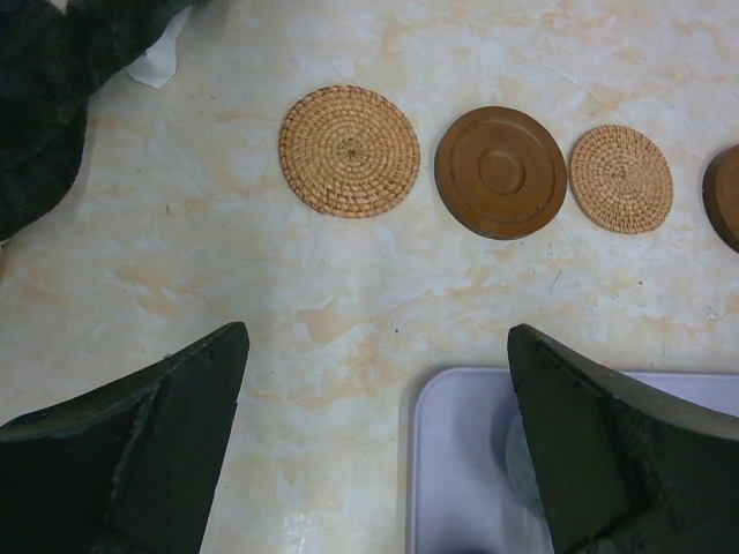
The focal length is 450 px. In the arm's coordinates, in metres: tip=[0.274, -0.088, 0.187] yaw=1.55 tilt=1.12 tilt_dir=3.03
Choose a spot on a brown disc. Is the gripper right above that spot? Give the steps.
Brown disc: pixel (722, 176)
Spot straight below the gripper: (335, 363)
Error right in the image: about 0.334 m
Error up in the image: about 0.162 m
Image right, in the arm's axes = (cos(yaw), sin(yaw)) = (cos(1.55), sin(1.55)) = (0.021, 1.000)
Image up, in the arm's axes = (-sin(yaw), cos(yaw)) = (-1.000, 0.021)
Move = error right * image right + error up * image up = 0.334 * (0.021, 1.000) + 0.162 * (-1.000, 0.021) = (-0.155, 0.337) m
Target = tip + move = (0.274, -0.088) + (-0.155, 0.337) = (0.119, 0.249) m
Distance to move = sqrt((-0.155)^2 + 0.337^2) = 0.371 m
Lined up (within 0.02 m)? 0.371 >= 0.02, so no
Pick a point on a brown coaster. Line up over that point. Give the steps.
Brown coaster: pixel (350, 152)
Spot straight below the gripper: (335, 363)
Error right in the image: about 0.007 m
Error up in the image: about 0.154 m
Image right, in the arm's axes = (cos(yaw), sin(yaw)) = (cos(1.55), sin(1.55)) = (0.021, 1.000)
Image up, in the arm's axes = (-sin(yaw), cos(yaw)) = (-1.000, 0.021)
Move = error right * image right + error up * image up = 0.007 * (0.021, 1.000) + 0.154 * (-1.000, 0.021) = (-0.154, 0.010) m
Target = tip + move = (0.274, -0.088) + (-0.154, 0.010) = (0.120, -0.078) m
Distance to move = sqrt((-0.154)^2 + 0.010^2) = 0.154 m
Already lined up (within 0.02 m)? 0.154 >= 0.02, so no
